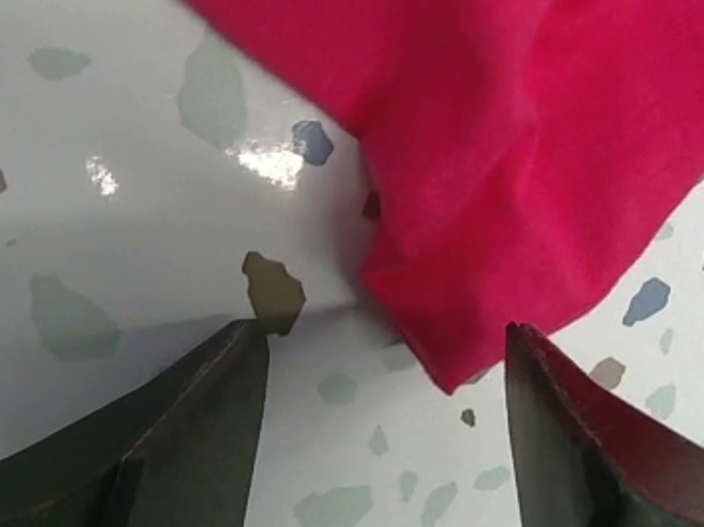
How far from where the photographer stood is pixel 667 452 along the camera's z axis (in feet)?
0.272

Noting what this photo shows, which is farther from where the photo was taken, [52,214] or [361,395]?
[361,395]

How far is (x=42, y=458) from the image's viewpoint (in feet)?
0.286

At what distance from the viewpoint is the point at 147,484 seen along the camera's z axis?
0.087 meters

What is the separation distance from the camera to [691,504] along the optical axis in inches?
2.56

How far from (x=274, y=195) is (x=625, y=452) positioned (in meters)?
0.085

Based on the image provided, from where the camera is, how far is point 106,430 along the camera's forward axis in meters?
0.096

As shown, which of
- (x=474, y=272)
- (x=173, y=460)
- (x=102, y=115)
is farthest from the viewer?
(x=474, y=272)

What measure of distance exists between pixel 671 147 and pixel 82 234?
123mm

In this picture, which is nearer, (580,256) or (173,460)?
(173,460)

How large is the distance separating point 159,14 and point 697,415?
203 millimetres

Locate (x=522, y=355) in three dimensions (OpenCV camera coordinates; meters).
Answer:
(0.028, 0.015, 0.125)

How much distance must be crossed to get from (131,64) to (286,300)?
5.4cm

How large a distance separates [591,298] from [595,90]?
47 millimetres

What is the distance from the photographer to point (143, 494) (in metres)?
0.085

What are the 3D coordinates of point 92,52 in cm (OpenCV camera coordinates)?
(-4.1, -3.4, 12.4)

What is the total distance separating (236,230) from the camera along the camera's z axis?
146 millimetres

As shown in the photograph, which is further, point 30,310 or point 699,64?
point 699,64

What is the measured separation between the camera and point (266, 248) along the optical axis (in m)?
0.150

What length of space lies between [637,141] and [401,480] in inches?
3.79

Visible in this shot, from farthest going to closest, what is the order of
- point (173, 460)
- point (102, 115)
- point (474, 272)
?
1. point (474, 272)
2. point (102, 115)
3. point (173, 460)

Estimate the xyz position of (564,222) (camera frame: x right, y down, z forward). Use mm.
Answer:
(47, -9, 167)

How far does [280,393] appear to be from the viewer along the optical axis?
163 mm
